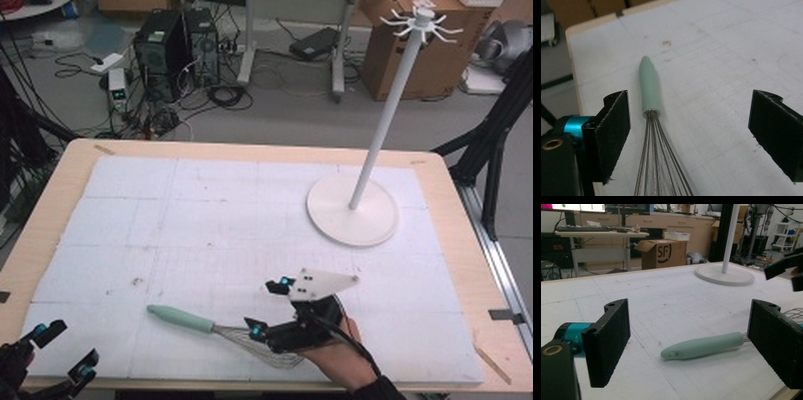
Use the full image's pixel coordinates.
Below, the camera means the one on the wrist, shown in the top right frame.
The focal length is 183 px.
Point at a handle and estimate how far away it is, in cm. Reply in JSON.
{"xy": [650, 89], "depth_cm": 23.2}
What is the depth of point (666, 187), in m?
0.17
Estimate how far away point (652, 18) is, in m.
0.42
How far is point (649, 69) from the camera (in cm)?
26.7
